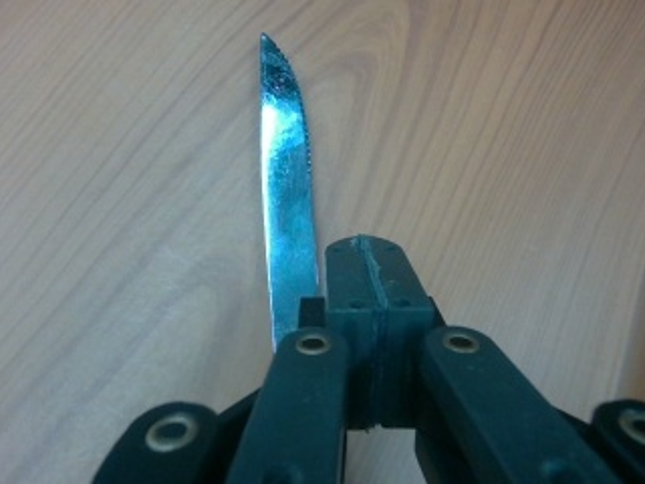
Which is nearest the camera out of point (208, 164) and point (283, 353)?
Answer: Point (283, 353)
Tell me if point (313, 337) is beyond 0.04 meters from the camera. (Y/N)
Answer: Y
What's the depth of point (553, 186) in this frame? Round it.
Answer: About 0.15 meters
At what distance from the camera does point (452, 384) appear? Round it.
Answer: About 0.06 meters
